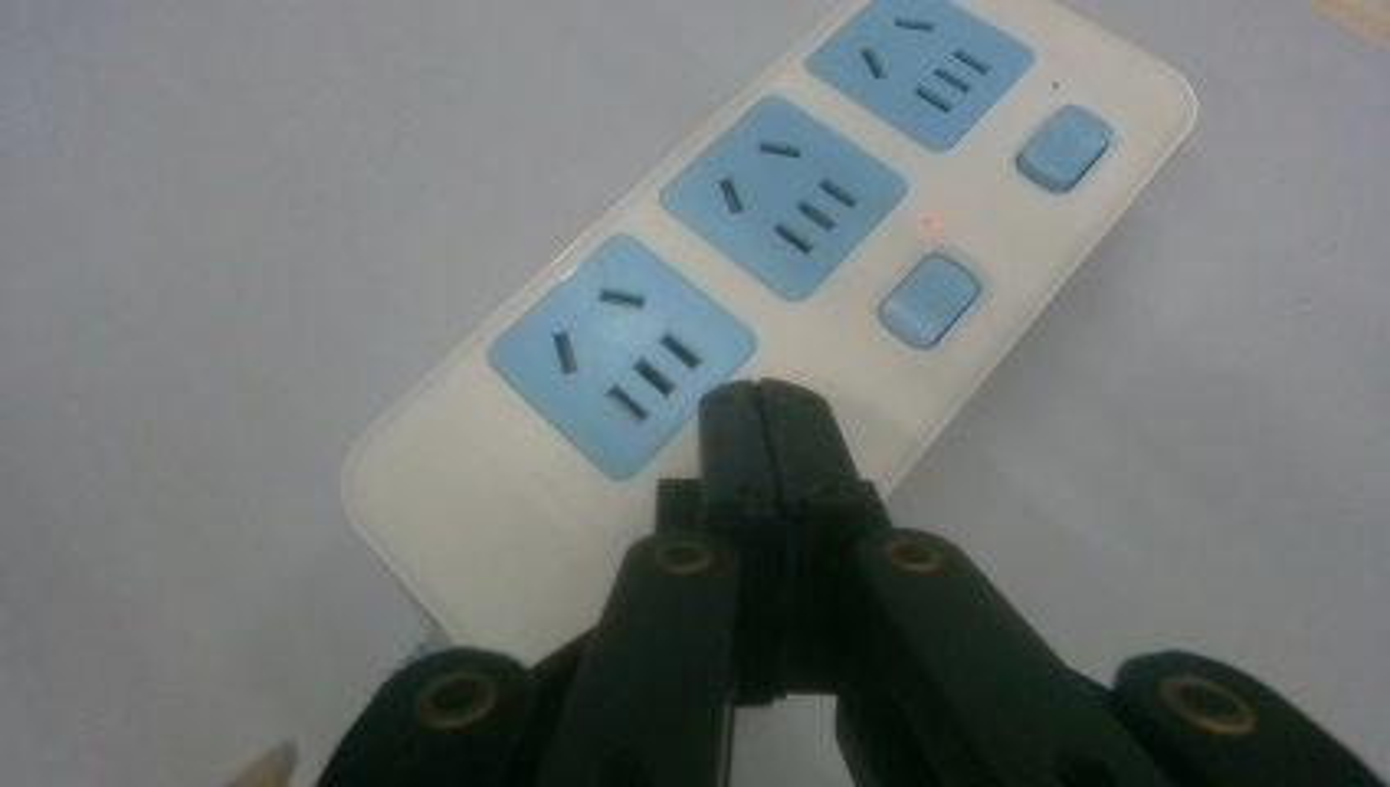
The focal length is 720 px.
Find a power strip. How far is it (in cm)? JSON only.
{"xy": [837, 254], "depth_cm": 12.7}
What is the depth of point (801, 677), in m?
0.08
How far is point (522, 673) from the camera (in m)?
0.06
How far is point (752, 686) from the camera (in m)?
0.08
